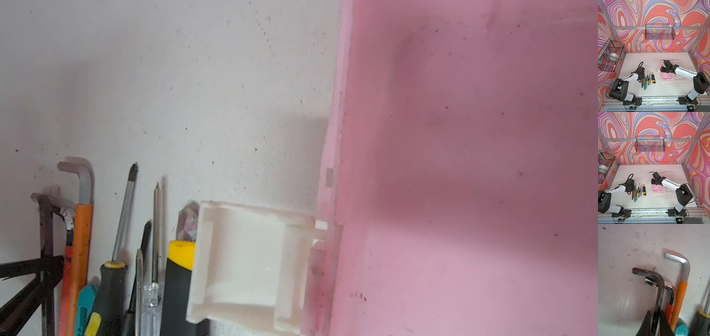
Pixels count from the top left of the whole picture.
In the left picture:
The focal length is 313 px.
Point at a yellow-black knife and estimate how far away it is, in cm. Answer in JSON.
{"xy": [177, 313], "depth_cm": 21.6}
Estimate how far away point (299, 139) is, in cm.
19.9
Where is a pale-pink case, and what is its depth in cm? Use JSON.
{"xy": [527, 144], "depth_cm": 15.1}
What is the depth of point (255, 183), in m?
0.211
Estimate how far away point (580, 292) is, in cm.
14.2
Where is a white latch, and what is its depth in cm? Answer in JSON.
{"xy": [247, 270], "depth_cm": 13.5}
